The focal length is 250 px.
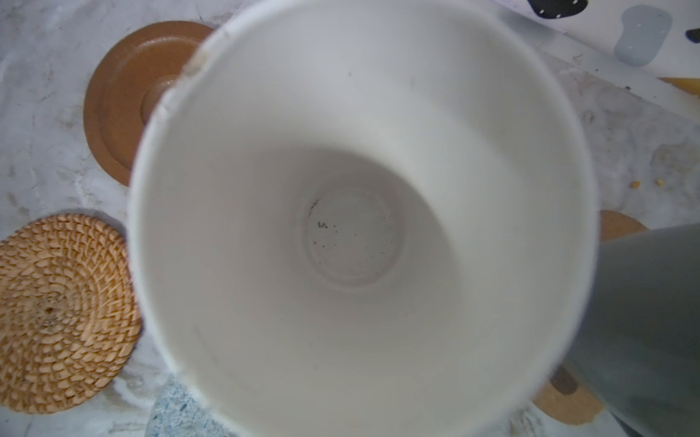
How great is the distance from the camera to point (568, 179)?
4.4cm

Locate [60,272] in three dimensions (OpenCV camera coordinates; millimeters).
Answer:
(-174, 32, 150)

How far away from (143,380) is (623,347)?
0.227 metres

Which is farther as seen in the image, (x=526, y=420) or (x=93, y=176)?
(x=93, y=176)

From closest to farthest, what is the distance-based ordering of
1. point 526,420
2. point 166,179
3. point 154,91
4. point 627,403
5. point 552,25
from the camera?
point 166,179, point 627,403, point 526,420, point 154,91, point 552,25

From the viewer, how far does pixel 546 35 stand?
18.7cm

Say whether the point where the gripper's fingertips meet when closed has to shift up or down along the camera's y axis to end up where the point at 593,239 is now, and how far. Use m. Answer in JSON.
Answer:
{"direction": "up", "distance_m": 0.047}

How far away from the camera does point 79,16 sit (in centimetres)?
17.7

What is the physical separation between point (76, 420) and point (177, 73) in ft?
0.676

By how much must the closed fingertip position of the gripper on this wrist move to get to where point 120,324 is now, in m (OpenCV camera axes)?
(-0.132, 0.010, 0.051)

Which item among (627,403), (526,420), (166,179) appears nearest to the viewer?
(166,179)

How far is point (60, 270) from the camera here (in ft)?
0.492

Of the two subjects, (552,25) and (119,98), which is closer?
(119,98)

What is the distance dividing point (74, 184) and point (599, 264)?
290 millimetres

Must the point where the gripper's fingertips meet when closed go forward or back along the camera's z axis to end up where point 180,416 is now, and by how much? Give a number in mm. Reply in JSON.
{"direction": "forward", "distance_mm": 43}

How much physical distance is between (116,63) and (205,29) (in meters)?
0.061

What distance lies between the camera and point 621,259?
3.64 inches

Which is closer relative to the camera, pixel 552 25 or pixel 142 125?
pixel 142 125

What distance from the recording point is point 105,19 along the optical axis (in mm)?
176

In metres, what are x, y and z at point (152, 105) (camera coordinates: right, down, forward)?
(-0.125, -0.068, 0.159)

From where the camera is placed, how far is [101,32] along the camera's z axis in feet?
0.574

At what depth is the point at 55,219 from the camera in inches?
6.04

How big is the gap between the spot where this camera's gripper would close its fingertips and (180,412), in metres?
0.114

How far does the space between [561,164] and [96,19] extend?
28.3cm

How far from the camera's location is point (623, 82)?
18.1cm

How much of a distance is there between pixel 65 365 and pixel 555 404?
0.281 meters

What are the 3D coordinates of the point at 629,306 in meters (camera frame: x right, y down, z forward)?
(0.095, 0.028, 0.082)
